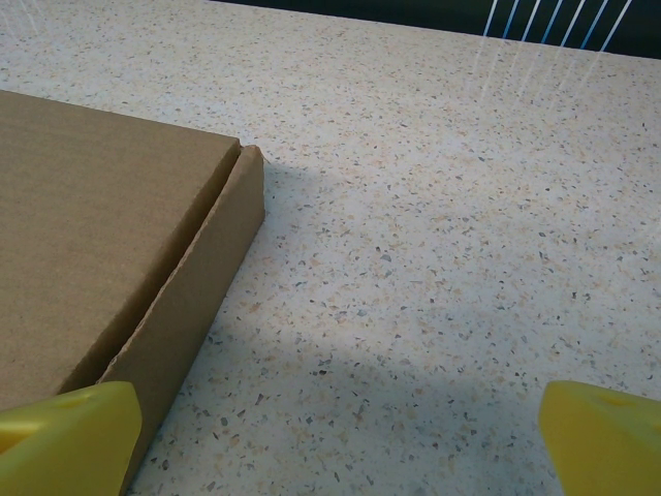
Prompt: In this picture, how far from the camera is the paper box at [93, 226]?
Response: around 14.4 centimeters

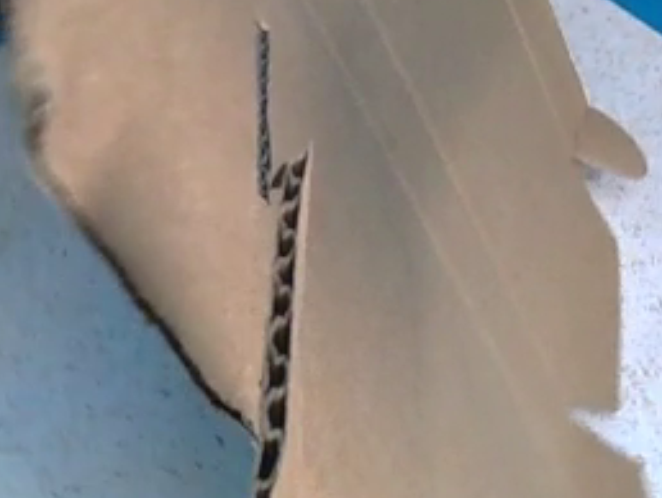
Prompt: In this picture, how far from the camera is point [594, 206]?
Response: around 55.6 centimeters

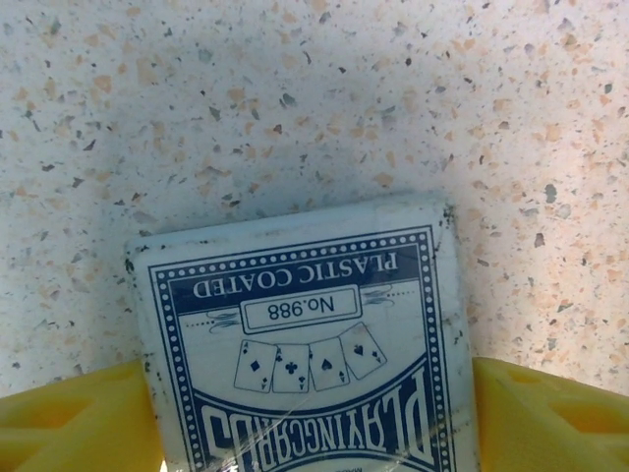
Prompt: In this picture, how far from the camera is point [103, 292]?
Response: around 9.1 centimeters

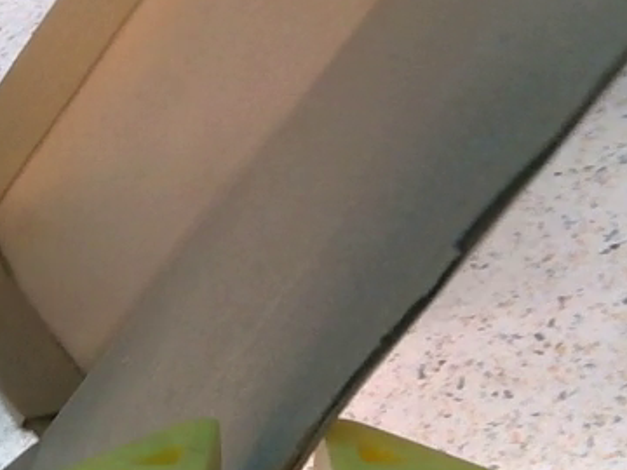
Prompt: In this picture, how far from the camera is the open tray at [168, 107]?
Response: around 36.9 centimeters

